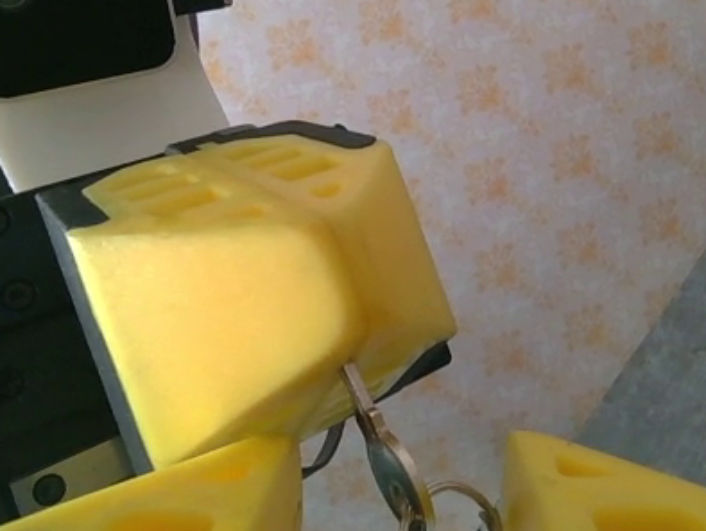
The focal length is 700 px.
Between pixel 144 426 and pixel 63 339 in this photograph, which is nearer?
pixel 144 426

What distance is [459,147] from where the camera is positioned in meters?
0.718

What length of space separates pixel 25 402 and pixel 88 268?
6.1cm

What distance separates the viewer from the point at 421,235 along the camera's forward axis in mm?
106

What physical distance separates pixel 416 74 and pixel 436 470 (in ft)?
1.409

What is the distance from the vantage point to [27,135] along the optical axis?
146mm

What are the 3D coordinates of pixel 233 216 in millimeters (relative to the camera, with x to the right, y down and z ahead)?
(-15, -6, 89)

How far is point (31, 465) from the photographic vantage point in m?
0.145

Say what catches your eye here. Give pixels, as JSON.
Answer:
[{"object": "small silvery key", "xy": [389, 469]}]

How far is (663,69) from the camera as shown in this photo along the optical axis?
2.324ft

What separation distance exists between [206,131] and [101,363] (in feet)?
0.223

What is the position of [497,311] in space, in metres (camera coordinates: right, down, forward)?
(0.156, 0.048, 0.754)

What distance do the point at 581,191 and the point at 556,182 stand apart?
0.030 metres

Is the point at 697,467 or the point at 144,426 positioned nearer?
the point at 144,426

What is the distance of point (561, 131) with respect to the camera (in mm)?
718

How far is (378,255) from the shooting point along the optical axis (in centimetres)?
8.5

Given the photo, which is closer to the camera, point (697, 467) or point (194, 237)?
point (194, 237)

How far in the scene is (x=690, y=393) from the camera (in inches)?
23.79
